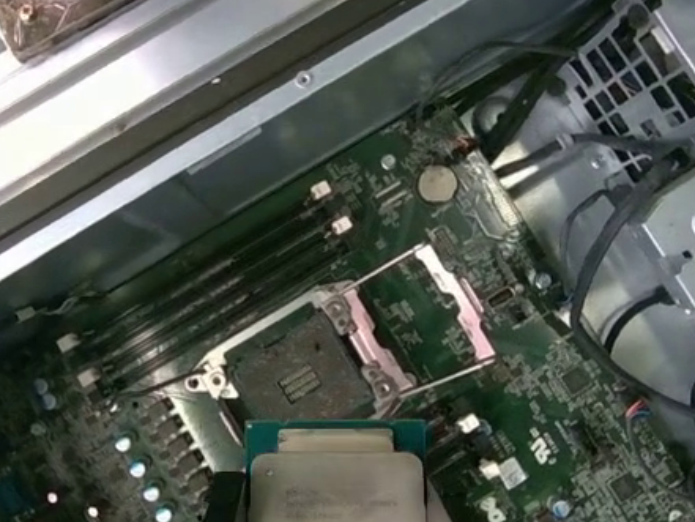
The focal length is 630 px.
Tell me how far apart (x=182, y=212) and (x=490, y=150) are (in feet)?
0.565

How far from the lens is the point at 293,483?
0.500ft

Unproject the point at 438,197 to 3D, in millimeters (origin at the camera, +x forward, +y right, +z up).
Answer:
(325, 46, 32)

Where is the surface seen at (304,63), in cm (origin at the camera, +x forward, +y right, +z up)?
(18.0, -1.2, 5.7)

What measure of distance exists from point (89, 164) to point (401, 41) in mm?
97

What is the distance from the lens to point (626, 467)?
0.327m

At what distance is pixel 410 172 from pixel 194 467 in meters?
0.187

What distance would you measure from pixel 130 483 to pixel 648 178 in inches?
11.05

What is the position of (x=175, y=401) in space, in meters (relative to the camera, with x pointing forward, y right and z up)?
(0.316, -0.088, -0.072)

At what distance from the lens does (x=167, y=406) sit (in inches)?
12.29

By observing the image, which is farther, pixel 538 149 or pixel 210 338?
pixel 538 149

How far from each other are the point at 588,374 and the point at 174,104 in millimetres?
253

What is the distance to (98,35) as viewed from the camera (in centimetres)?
34.9

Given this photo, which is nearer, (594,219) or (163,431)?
(163,431)

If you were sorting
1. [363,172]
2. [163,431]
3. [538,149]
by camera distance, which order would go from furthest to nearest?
[538,149], [363,172], [163,431]

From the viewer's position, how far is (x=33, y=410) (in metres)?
0.312

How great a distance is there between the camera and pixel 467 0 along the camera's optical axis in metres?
0.184

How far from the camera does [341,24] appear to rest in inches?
7.09

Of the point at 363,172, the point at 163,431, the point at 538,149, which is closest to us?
the point at 163,431

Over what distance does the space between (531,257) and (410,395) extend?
0.310 feet

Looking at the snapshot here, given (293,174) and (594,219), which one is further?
(594,219)

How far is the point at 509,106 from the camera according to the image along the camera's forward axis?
345 mm

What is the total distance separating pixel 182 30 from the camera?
35.2 cm
